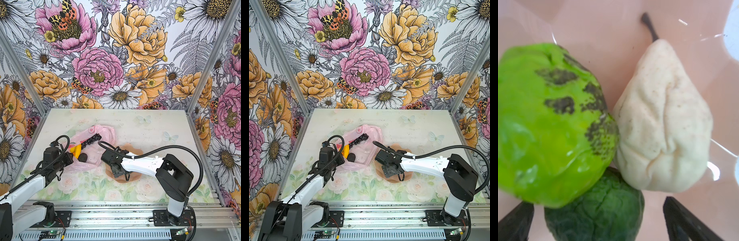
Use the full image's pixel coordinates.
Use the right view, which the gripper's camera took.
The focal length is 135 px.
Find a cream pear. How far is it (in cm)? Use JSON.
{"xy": [664, 124], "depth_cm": 6.6}
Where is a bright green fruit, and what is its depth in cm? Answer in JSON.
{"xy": [544, 124], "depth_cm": 4.5}
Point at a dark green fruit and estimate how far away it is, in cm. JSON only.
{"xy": [596, 216], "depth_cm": 7.2}
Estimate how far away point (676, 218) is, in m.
0.08
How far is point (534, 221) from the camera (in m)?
0.10
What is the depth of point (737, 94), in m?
0.10
